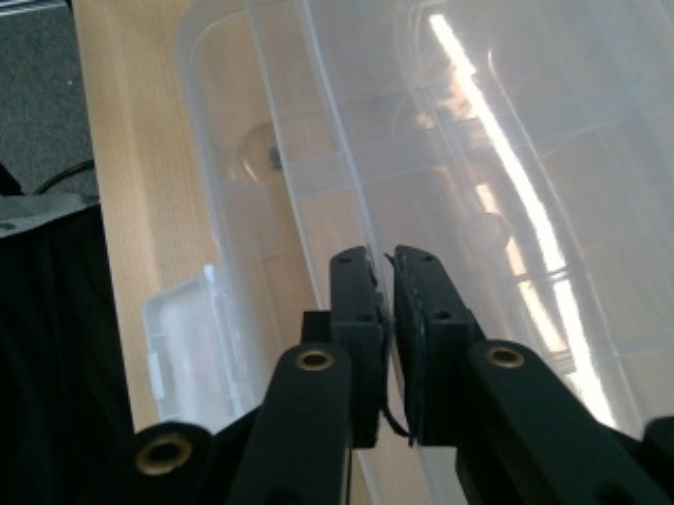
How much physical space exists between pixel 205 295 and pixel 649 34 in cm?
24.4

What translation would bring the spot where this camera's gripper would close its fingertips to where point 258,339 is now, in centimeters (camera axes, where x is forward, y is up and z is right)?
(7.2, -2.9, -4.2)

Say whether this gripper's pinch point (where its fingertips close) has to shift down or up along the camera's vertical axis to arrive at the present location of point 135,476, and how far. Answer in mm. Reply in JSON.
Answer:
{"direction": "down", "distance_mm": 19}

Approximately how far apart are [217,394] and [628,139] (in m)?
0.222

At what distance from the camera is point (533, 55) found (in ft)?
0.723

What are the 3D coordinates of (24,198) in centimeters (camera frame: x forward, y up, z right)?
(38.1, 4.5, -26.0)

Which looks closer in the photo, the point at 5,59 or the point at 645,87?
the point at 645,87

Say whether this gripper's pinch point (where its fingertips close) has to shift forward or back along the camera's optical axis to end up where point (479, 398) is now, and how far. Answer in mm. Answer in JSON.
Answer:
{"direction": "back", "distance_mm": 47}

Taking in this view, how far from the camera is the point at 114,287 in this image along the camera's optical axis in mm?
277

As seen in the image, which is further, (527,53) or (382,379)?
(527,53)

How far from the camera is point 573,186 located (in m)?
0.213

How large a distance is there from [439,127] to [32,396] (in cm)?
27.6

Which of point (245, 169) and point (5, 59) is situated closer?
point (245, 169)

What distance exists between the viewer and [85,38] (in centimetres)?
33.0

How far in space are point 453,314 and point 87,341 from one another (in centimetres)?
30.5

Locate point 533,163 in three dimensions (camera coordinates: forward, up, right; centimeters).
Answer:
(21.4, 4.2, 9.3)

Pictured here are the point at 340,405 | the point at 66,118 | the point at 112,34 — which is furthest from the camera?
the point at 66,118

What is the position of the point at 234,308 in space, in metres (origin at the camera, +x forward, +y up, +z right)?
(0.176, -0.021, -0.039)

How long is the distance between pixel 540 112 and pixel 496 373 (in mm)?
190

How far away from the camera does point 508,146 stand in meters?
0.216

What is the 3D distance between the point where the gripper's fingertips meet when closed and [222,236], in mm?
89

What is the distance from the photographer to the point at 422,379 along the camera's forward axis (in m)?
0.078

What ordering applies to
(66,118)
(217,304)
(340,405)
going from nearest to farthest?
(340,405), (217,304), (66,118)

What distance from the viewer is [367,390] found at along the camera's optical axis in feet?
0.260

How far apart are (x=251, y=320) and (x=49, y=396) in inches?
7.00

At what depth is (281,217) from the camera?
0.291 meters

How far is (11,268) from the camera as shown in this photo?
1.030 ft
